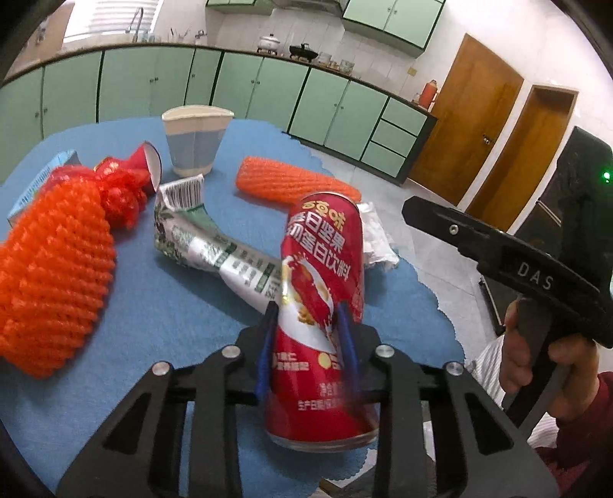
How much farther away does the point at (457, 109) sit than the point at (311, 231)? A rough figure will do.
Approximately 1.76 meters
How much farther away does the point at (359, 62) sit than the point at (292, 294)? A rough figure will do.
Approximately 1.76 meters
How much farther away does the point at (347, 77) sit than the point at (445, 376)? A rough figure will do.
Approximately 1.54 meters
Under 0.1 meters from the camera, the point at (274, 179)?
No
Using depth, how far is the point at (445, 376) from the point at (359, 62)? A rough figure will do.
Approximately 2.77 meters
